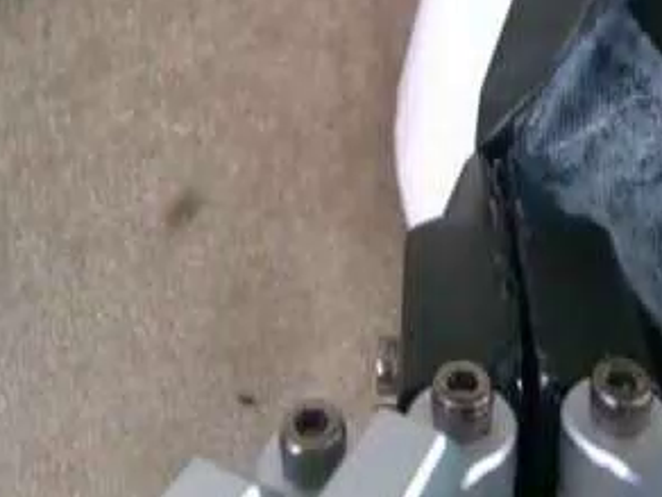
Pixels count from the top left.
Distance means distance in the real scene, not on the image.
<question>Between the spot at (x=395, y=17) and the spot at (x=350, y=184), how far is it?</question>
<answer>85 mm</answer>
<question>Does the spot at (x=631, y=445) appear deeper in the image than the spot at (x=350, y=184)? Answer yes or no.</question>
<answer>no</answer>
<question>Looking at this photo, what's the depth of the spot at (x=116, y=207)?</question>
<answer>398 mm</answer>
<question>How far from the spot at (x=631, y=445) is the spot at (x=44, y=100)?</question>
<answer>377 mm</answer>
